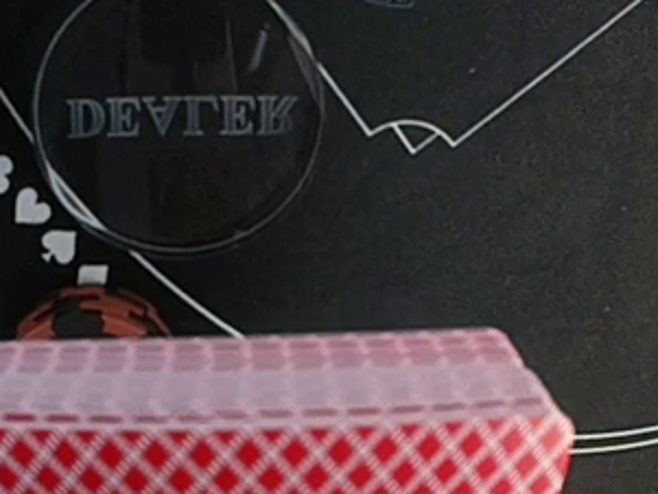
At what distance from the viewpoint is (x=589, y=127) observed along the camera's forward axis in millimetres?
170

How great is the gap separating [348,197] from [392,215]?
11 mm

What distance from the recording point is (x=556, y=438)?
0.213ft

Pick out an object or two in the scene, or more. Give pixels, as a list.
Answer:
- clear DEALER button [178, 110]

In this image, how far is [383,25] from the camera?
15.3cm

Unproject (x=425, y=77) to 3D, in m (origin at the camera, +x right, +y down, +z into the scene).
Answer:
(0.022, -0.037, 0.159)

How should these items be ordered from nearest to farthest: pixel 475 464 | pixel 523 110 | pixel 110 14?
pixel 475 464, pixel 110 14, pixel 523 110

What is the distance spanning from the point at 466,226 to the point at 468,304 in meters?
0.02

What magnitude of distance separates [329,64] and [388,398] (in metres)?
0.10

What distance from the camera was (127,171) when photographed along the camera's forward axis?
0.15 metres

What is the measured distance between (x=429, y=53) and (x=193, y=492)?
120mm

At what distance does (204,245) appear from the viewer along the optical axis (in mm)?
155

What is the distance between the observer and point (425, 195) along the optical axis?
16.8cm

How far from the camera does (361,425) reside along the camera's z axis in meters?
0.06

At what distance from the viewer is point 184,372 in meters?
0.07

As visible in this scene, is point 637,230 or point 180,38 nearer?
point 180,38

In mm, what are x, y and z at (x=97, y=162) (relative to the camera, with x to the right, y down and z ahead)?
(-47, -17, 144)

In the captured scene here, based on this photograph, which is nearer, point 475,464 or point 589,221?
point 475,464
